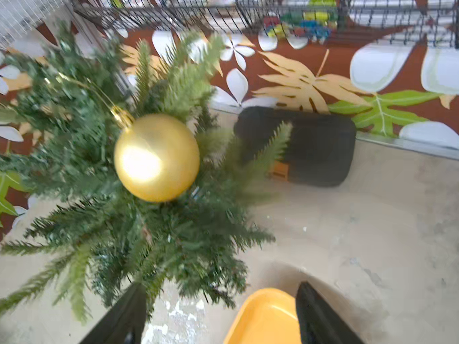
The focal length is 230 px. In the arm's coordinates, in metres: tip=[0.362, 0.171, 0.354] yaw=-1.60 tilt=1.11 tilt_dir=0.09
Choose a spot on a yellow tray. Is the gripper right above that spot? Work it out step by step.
Yellow tray: at (262, 343)
Spot straight below the gripper: (268, 332)
Gap right in the picture ~ -0.012 m
Gap up in the picture ~ -0.013 m
Picture right, in the arm's axes = (cos(yaw), sin(yaw)) = (cos(-1.60), sin(-1.60)) = (-0.029, -1.000)
Picture up, in the arm's axes = (-sin(yaw), cos(yaw)) = (1.000, -0.029)
Move = gap right * picture right + gap up * picture up = -0.012 * (-0.029, -1.000) + (-0.013) * (1.000, -0.029) = (-0.013, 0.012) m
New position = tip + move = (0.362, 0.171) + (-0.013, 0.012) = (0.349, 0.183) m
Length of the move = sqrt((-0.013)**2 + 0.012**2) = 0.018 m
Lined up (within 0.02 m)? 0.018 < 0.02, so yes
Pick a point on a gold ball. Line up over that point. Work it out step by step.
Gold ball: at (157, 161)
Spot straight below the gripper: (268, 332)
Gap right in the picture ~ -0.040 m
Gap up in the picture ~ 0.070 m
Picture right, in the arm's axes = (cos(yaw), sin(yaw)) = (cos(-1.60), sin(-1.60)) = (-0.029, -1.000)
Picture up, in the arm's axes = (-sin(yaw), cos(yaw)) = (1.000, -0.029)
Move = gap right * picture right + gap up * picture up = -0.040 * (-0.029, -1.000) + 0.070 * (1.000, -0.029) = (0.071, 0.038) m
New position = tip + move = (0.362, 0.171) + (0.071, 0.038) = (0.433, 0.209) m
Length of the move = sqrt(0.071**2 + 0.038**2) = 0.081 m
Lined up to begin with (within 0.02 m)? 0.081 >= 0.02, so no
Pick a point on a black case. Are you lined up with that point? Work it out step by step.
Black case: at (318, 157)
Spot straight below the gripper: (268, 332)
Gap right in the picture ~ 0.126 m
Gap up in the picture ~ 0.253 m
Picture right, in the arm's axes = (cos(yaw), sin(yaw)) = (cos(-1.60), sin(-1.60)) = (-0.029, -1.000)
Picture up, in the arm's axes = (-sin(yaw), cos(yaw)) = (1.000, -0.029)
Move = gap right * picture right + gap up * picture up = 0.126 * (-0.029, -1.000) + 0.253 * (1.000, -0.029) = (0.249, -0.133) m
New position = tip + move = (0.362, 0.171) + (0.249, -0.133) = (0.611, 0.038) m
Length of the move = sqrt(0.249**2 + (-0.133)**2) = 0.282 m
Lined up (within 0.02 m)? 0.282 >= 0.02, so no
